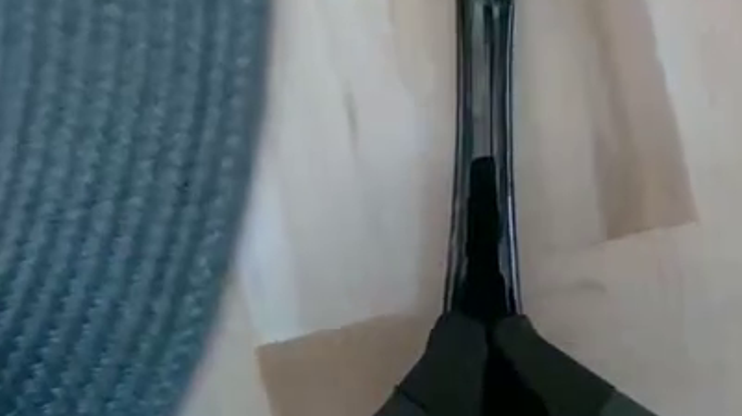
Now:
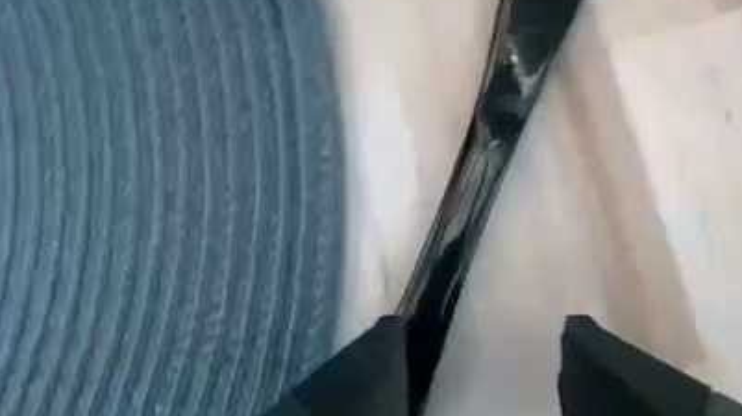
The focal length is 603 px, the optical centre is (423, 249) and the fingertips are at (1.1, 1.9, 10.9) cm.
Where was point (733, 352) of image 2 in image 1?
[727, 212]
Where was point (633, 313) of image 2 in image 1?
[624, 168]
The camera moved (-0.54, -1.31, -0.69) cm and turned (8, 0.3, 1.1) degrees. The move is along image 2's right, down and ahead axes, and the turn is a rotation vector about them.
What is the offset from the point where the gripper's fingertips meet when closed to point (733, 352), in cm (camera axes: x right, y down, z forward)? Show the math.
In image 1: (727, 212)
Lens distortion: small
Without the rotation = (727, 212) rotated by (-8, -0.3, -1.1) degrees = (723, 291)
Disparity in y = 291 - 352 = -61 px
Pixels from centre = 291 - 249 = 42 px
Depth = (focal length * move down - pixels from centre * move ahead) / disparity = (603 * (-1.31) - 42 * (-0.69)) / (-61) = (-789.93 - (-28.98)) / (-61) = -760.95 / (-61) = 12.5 cm
Right of the camera = (x - centre x) * depth / focal length = (733 - 423) * 12.5 / 603 = 6.4 cm
Down from the camera = (y - centre y) * depth / focal length = (352 - 249) * 12.5 / 603 = 2.1 cm
From the fingertips = (right, down, depth) - fingertips = (6.4, 2.1, 12.5) - (1.1, 1.9, 10.9) = (5.3, 0.2, 1.6) cm
Would the fingertips close on that exact spot? no
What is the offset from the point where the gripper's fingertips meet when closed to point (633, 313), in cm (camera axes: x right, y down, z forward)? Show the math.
In image 1: (624, 168)
Lens distortion: small
Without the rotation = (624, 168) rotated by (-8, -0.3, -1.1) degrees = (618, 249)
Disparity in y = 249 - 313 = -64 px
Pixels from centre = 249 - 249 = 0 px
Depth = (focal length * move down - pixels from centre * move ahead) / disparity = (603 * (-1.31) - 0 * (-0.69)) / (-64) = (-789.93 - 0) / (-64) = -789.93 / (-64) = 12.3 cm
Right of the camera = (x - centre x) * depth / focal length = (633 - 423) * 12.3 / 603 = 4.3 cm
Down from the camera = (y - centre y) * depth / focal length = (313 - 249) * 12.3 / 603 = 1.3 cm
From the fingertips = (right, down, depth) - fingertips = (4.3, 1.3, 12.3) - (1.1, 1.9, 10.9) = (3.2, -0.6, 1.4) cm
Would the fingertips close on that exact spot? maybe
